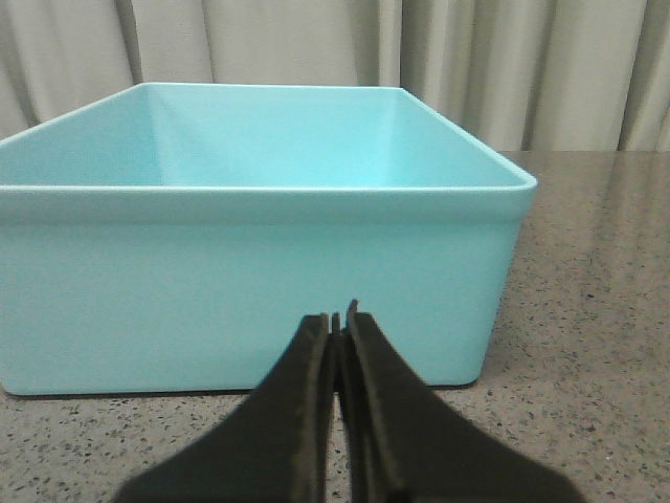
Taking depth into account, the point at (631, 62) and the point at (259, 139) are 19.7 inches apart.
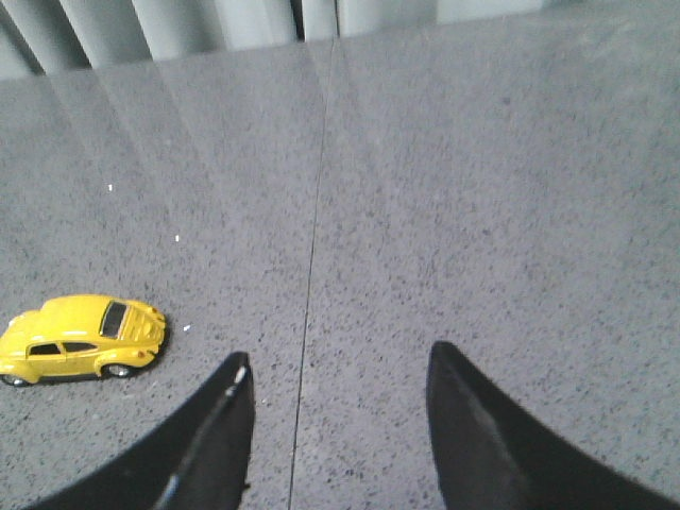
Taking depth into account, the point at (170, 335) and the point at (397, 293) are 5.9 inches apart.
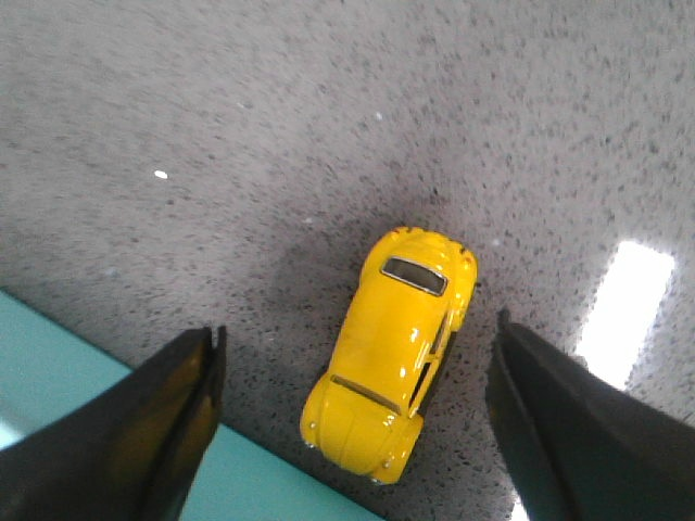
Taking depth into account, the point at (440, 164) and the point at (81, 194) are 7.7 inches apart.
